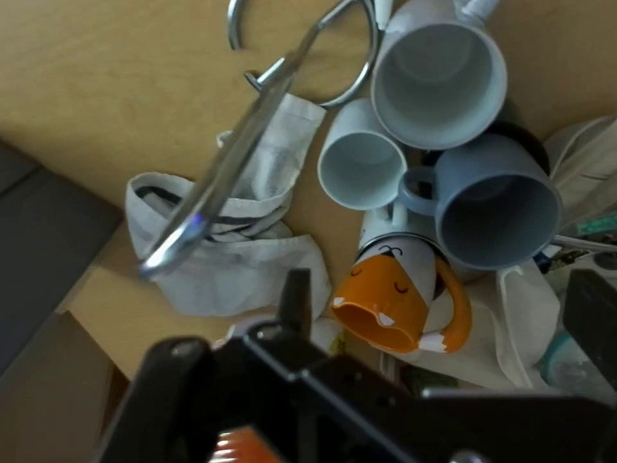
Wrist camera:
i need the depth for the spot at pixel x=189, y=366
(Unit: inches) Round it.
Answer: Maybe 4 in.
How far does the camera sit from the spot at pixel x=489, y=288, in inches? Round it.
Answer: I'd say 20 in.
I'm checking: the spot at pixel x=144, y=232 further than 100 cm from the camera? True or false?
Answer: false
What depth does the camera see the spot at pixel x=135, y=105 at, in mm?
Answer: About 491 mm from the camera.
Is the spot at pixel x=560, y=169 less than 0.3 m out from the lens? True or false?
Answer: false
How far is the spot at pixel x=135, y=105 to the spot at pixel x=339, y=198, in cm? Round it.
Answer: Around 23 cm.
